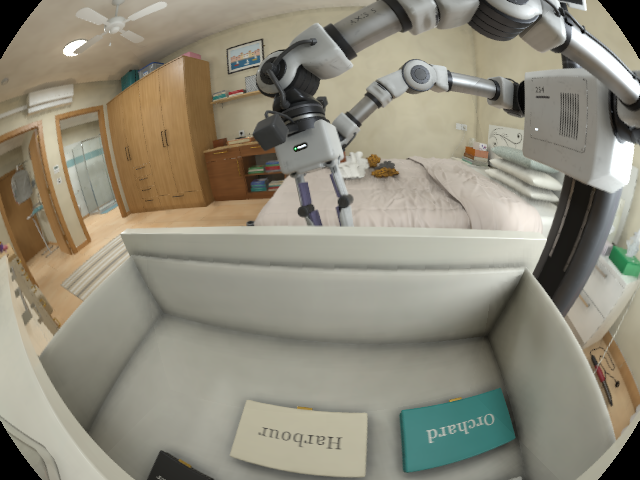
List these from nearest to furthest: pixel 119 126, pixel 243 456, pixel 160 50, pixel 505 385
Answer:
pixel 243 456
pixel 505 385
pixel 160 50
pixel 119 126

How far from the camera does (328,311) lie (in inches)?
9.46

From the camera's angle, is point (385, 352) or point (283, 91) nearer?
point (283, 91)

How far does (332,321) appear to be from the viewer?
24.9 cm

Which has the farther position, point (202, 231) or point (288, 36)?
point (288, 36)

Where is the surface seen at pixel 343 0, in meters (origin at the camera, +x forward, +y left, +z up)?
(1.497, -0.278, 2.836)

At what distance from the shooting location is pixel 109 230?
2423 millimetres

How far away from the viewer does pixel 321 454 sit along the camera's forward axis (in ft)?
0.45

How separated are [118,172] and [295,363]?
4355mm

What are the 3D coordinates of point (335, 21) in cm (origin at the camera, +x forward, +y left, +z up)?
(178.8, -19.3, 271.5)

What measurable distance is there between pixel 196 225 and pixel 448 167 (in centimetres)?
252.7

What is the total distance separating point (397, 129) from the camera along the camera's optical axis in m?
2.44

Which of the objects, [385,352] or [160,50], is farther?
[160,50]

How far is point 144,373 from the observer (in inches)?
8.15

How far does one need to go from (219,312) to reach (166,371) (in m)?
0.12

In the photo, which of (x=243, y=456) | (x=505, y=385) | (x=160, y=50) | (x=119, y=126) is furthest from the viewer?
(x=119, y=126)

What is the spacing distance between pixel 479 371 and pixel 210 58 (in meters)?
3.81

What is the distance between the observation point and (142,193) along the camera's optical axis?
2.71 metres

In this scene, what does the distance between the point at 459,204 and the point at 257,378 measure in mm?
1048

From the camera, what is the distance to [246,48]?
2.05 metres

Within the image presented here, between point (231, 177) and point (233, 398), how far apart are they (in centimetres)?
281.2

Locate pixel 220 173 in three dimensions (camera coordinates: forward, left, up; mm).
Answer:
(2606, 1301, 869)

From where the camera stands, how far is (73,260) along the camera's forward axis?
65.72 inches
